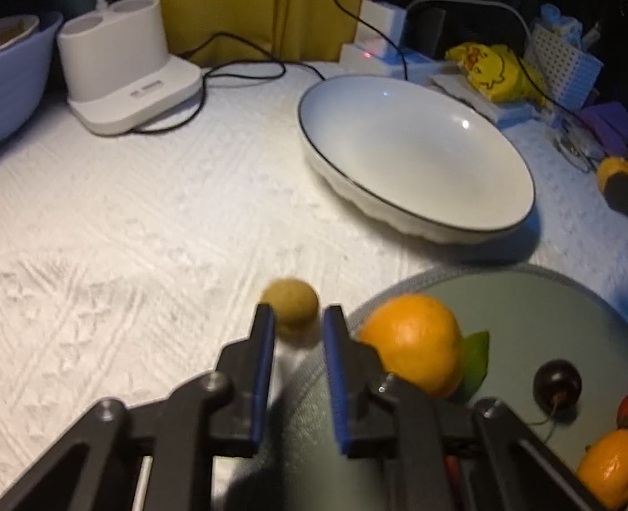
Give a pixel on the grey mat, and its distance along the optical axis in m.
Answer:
(554, 311), 0.180 m

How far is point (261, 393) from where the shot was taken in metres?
0.08

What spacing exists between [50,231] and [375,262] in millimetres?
180

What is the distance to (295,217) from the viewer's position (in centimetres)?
19.3

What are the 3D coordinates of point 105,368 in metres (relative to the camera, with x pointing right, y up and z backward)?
(-0.085, -0.048, -0.120)

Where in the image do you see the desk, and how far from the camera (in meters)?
(71, 260), 0.144 meters

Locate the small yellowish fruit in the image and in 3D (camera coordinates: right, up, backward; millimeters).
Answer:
(290, 304), at (-9, -19, -136)

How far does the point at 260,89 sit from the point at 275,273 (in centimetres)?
19.6

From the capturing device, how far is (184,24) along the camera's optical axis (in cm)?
25.4

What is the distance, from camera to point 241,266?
0.17 meters

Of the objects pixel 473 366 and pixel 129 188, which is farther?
pixel 129 188

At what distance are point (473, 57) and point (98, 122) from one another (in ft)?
1.23

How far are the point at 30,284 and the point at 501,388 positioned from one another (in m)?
0.24

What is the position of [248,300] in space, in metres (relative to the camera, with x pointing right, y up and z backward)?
(-0.030, -0.021, -0.155)

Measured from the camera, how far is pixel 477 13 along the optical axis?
0.32m

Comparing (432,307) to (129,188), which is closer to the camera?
(432,307)

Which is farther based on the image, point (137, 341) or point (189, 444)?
point (137, 341)

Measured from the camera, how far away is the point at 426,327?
0.371ft

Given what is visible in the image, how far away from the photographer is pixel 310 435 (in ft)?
0.40

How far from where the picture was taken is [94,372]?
11.7 centimetres
